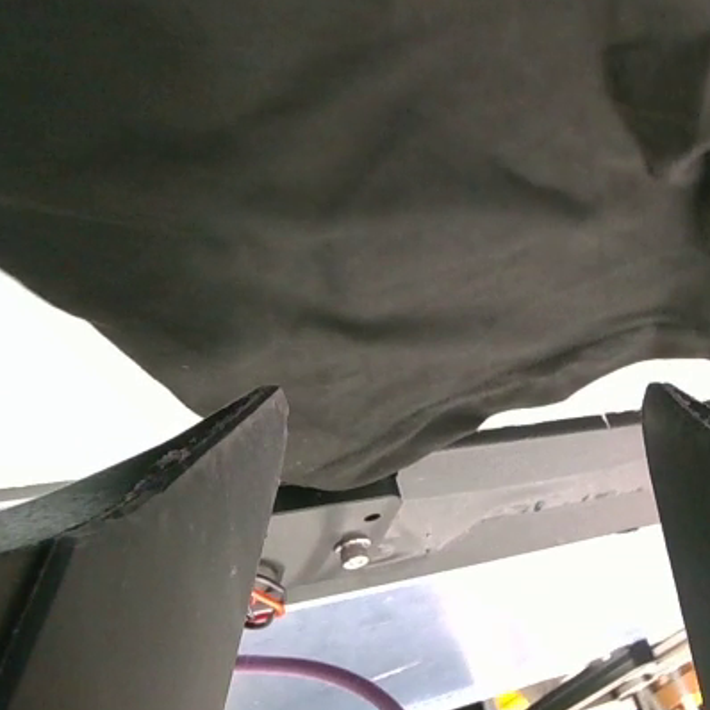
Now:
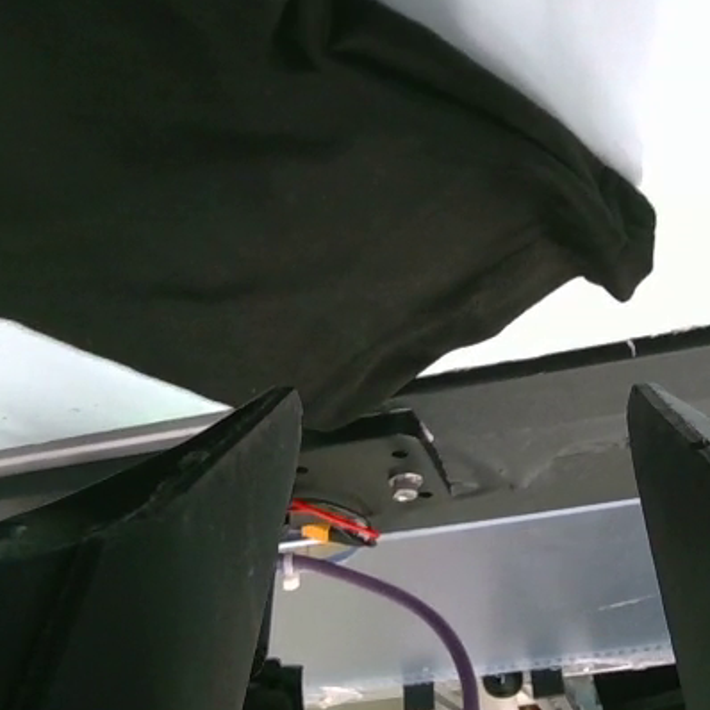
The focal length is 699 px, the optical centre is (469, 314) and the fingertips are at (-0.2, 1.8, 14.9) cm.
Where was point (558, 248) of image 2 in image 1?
[656, 335]
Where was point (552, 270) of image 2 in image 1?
[638, 351]
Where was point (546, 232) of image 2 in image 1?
[657, 322]
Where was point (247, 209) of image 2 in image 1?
[471, 249]
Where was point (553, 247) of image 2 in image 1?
[653, 334]
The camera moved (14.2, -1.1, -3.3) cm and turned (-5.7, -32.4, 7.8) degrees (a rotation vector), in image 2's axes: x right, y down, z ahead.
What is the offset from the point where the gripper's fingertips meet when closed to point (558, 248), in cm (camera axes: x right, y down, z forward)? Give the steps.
Same point in image 1: (656, 335)
Lens distortion: small
With the camera's turn undone = (656, 335) rotated by (5.7, 32.4, -7.8) degrees = (1226, 185)
Disparity in x = 1226 − 558 = 668 px
Pixels from centre = 1226 − 469 = 757 px
Depth = (focal length × move right − pixels from centre × move ahead) / disparity = (699 × 14.2 − 757 × (-3.3)) / 668 = (9925.8 − (-2498.1)) / 668 = 12423.9 / 668 = 18.6 cm
Right of the camera = (x − centre x) × depth / focal length = (558 − 469) × 18.6 / 699 = 2.4 cm
Down from the camera = (y − centre y) × depth / focal length = (248 − 314) × 18.6 / 699 = -1.8 cm
Offset = (right, down, depth) − fingertips = (2.4, -1.8, 18.6) − (-0.2, 1.8, 14.9) = (2.6, -3.6, 3.7) cm
Between the fingers? no
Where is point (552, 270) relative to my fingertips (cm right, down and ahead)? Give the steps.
Same point in image 1: (638, 351)
Lens distortion: small
With the camera's turn undone = (638, 351) rotated by (5.7, 32.4, -7.8) degrees = (1192, 213)
Disparity in x = 1192 − 552 = 640 px
Pixels from centre = 1192 − 469 = 723 px
Depth = (focal length × move right − pixels from centre × move ahead) / disparity = (699 × 14.2 − 723 × (-3.3)) / 640 = (9925.8 − (-2385.9)) / 640 = 12311.7 / 640 = 19.2 cm
Right of the camera = (x − centre x) × depth / focal length = (552 − 469) × 19.2 / 699 = 2.3 cm
Down from the camera = (y − centre y) × depth / focal length = (270 − 314) × 19.2 / 699 = -1.2 cm
Offset = (right, down, depth) − fingertips = (2.3, -1.2, 19.2) − (-0.2, 1.8, 14.9) = (2.5, -3.0, 4.3) cm
Between the fingers? no
